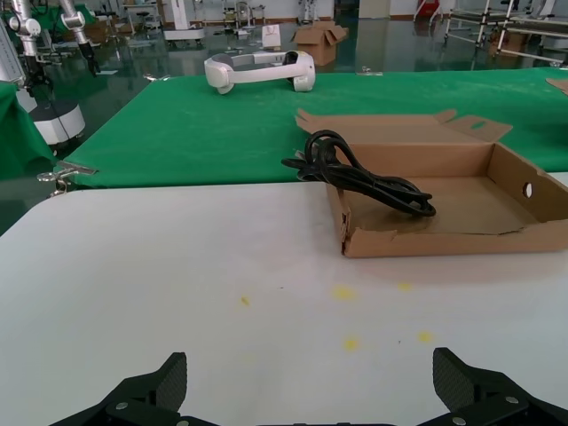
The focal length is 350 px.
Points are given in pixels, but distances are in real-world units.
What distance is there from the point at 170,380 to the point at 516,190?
0.500 meters

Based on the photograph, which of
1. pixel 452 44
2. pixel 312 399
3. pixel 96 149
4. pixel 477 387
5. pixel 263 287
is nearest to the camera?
pixel 477 387

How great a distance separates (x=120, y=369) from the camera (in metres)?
0.288

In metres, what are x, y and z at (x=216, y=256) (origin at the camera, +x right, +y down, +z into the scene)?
(-0.076, 0.052, 0.403)

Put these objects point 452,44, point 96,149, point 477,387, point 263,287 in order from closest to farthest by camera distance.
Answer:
1. point 477,387
2. point 263,287
3. point 96,149
4. point 452,44

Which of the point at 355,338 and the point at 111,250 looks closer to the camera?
the point at 355,338

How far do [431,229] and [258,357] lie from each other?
10.33 inches

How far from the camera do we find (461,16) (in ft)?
15.083

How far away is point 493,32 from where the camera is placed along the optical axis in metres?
4.208

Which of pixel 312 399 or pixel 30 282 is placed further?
pixel 30 282

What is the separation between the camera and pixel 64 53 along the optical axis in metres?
4.545

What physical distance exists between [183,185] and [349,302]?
0.334 m

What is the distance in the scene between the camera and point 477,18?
4290mm

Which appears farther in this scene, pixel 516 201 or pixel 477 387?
pixel 516 201

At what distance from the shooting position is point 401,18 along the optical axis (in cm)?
598.5

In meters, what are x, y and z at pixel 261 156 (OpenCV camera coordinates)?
(-0.035, -0.094, 0.602)

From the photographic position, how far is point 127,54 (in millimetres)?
4872

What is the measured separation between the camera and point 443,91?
848mm

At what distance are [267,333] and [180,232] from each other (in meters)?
0.193

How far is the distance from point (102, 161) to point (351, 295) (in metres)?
0.496

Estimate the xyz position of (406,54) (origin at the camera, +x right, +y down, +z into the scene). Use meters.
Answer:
(1.505, -1.882, 4.151)

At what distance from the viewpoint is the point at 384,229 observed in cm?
43.0

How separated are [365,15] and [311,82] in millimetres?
6066
